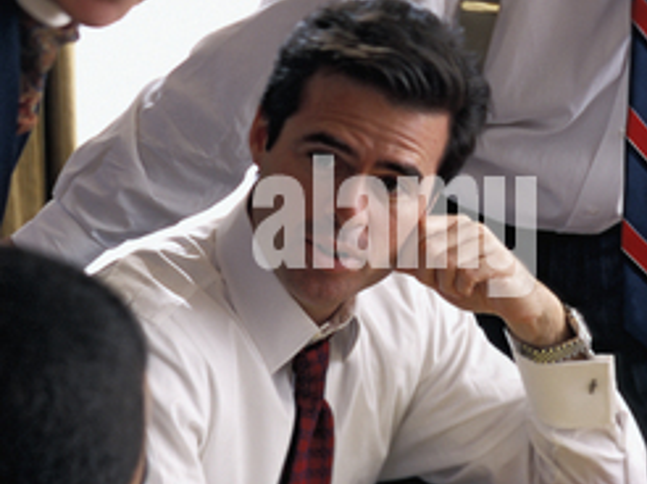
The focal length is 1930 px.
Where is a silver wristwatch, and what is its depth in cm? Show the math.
Position in the image: (561, 351)
Edge pixels: (522, 356), (590, 335)
Size in pixels = sqrt((590 - 522)^2 + (356 - 335)^2) = 71 px
Actual size: about 5.8 cm
Distance = focal length * actual size / size in pixels = 1930 * 5.8 / 71 = 157.7 cm
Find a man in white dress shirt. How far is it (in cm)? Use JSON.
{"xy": [374, 382], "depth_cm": 154.7}
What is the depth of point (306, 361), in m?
1.46
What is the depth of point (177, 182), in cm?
156.8
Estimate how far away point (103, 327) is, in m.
0.89
